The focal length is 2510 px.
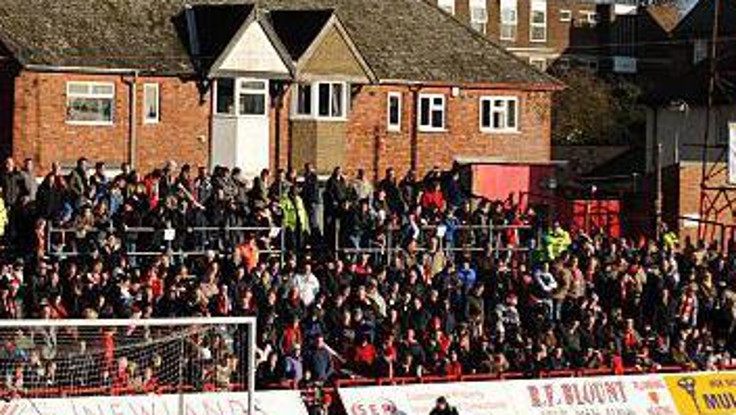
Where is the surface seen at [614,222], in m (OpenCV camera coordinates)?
(6.64, 0.39, 68.13)

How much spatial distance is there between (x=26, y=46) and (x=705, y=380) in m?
22.2

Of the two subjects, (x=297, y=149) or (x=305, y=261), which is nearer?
(x=305, y=261)

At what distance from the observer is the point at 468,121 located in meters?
73.4

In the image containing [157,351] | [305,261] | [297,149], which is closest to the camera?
[157,351]

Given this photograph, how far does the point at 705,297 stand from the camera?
175 feet

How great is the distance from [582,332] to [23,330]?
48.1 ft

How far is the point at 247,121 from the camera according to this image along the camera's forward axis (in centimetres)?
6696

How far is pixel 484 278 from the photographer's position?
4961 cm

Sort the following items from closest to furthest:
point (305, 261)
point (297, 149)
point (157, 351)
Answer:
point (157, 351)
point (305, 261)
point (297, 149)

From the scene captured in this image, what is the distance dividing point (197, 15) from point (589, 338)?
22.3 m

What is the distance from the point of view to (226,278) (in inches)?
1770

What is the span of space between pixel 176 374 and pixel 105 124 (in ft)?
85.8

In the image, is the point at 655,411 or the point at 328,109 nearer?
the point at 655,411

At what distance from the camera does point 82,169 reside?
151 feet

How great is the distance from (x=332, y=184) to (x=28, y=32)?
54.2 ft

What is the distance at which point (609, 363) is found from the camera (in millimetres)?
49384

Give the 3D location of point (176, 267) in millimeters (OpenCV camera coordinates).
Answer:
(-3466, 1094, 45405)

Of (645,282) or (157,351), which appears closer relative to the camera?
(157,351)

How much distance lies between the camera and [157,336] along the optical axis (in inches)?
1545

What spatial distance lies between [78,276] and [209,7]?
27.1 m

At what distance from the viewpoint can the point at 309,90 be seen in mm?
68171

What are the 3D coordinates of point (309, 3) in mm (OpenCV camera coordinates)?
(-1706, -5976, 73406)
